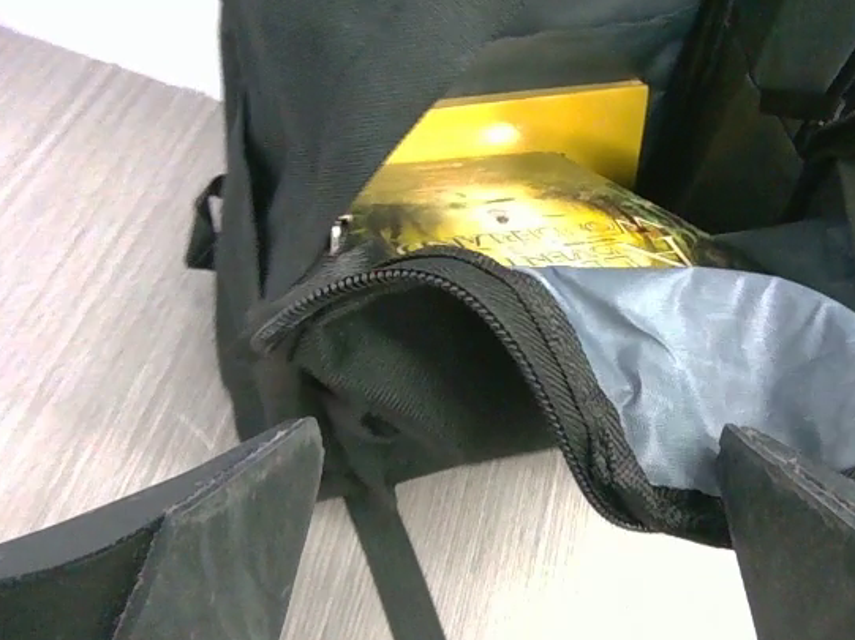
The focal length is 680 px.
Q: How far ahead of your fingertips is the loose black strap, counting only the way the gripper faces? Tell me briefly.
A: The axial distance from the jaws to the loose black strap is 0.059 m.
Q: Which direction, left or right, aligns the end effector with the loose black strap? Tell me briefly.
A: With the gripper as reference, the loose black strap sits to the left.
